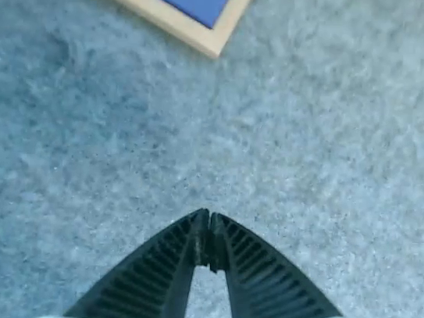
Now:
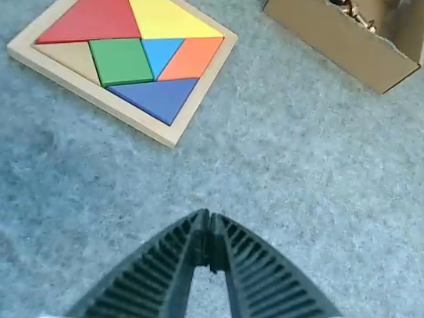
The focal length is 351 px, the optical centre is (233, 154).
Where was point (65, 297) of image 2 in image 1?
[98, 231]
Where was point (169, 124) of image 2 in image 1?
[211, 26]
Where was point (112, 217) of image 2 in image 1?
[145, 146]
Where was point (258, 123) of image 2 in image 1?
[331, 18]
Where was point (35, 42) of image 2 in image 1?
out of view
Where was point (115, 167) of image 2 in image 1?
[145, 85]
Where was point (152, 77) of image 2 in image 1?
out of view
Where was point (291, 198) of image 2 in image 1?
[364, 125]
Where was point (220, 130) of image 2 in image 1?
[279, 32]
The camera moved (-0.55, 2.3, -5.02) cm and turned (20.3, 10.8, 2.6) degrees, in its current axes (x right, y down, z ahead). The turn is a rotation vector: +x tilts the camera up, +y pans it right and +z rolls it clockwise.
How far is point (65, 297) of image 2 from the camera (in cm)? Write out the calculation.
Match in image 1: (98, 231)
Lens distortion: small
Without the rotation = (98, 231) rotated by (-20.3, -10.8, -2.6) degrees = (-11, 408)
Parallax in y = 408 - 297 = 111 px
Pixels from centre = 408 - 154 = 254 px
Depth = (focal length · move down - pixels from centre · move ahead) / parallax = (351 · 2.3 - 254 · (-5.02)) / 111 = (807.3 - (-1275.08)) / 111 = 2082.38 / 111 = 18.8 cm
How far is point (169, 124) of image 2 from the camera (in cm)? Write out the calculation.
Match in image 1: (211, 26)
Lens distortion: small
Without the rotation = (211, 26) rotated by (-20.3, -10.8, -2.6) degrees = (143, 157)
Parallax in y = 157 - 124 = 33 px
Pixels from centre = 157 - 154 = 3 px
Depth = (focal length · move down - pixels from centre · move ahead) / parallax = (351 · 2.3 - 3 · (-5.02)) / 33 = (807.3 - (-15.06)) / 33 = 822.36 / 33 = 24.9 cm
